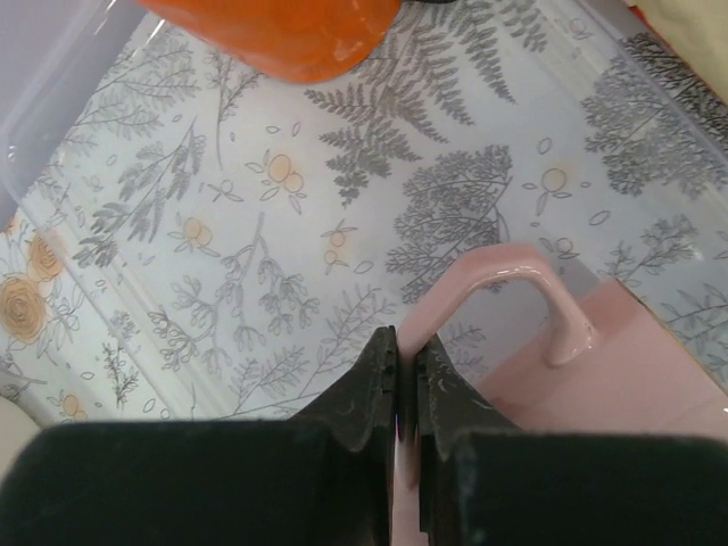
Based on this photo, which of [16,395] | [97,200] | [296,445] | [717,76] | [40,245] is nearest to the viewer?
[296,445]

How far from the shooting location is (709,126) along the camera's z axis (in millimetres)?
162

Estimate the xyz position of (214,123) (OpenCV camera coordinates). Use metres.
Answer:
(-0.071, -0.072, 0.243)

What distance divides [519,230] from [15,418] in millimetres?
300

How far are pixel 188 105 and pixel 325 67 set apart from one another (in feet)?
0.27

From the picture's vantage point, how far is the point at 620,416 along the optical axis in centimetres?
10.7

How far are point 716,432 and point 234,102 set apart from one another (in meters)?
0.23

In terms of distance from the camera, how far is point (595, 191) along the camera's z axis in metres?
0.18

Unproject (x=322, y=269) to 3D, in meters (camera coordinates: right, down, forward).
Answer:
(-0.018, -0.002, 0.228)

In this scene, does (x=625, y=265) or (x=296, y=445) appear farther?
(x=625, y=265)

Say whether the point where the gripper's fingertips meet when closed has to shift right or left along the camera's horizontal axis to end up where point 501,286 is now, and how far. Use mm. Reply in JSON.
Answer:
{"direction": "right", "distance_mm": 43}

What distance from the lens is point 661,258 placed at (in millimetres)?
172

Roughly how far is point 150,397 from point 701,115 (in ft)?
0.95

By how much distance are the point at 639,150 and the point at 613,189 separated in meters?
0.02

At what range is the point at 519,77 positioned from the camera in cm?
18.6

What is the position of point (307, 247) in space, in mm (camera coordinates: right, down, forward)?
(-25, -12, 230)

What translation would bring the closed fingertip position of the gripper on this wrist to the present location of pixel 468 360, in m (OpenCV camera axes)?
(0.032, 0.017, 0.056)

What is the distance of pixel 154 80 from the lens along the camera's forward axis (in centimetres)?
25.5

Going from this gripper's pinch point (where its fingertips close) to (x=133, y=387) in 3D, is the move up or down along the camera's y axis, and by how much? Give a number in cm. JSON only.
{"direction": "down", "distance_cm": 4.3}

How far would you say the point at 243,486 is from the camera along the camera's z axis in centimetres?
3.2

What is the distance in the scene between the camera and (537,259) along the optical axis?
11.1 cm

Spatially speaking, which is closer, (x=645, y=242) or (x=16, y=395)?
(x=645, y=242)

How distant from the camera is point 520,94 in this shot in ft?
0.61

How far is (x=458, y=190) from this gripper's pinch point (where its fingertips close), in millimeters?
79

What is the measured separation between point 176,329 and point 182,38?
14.5 cm

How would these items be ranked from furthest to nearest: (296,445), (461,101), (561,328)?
(461,101) > (561,328) > (296,445)

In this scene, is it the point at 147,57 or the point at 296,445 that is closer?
the point at 296,445
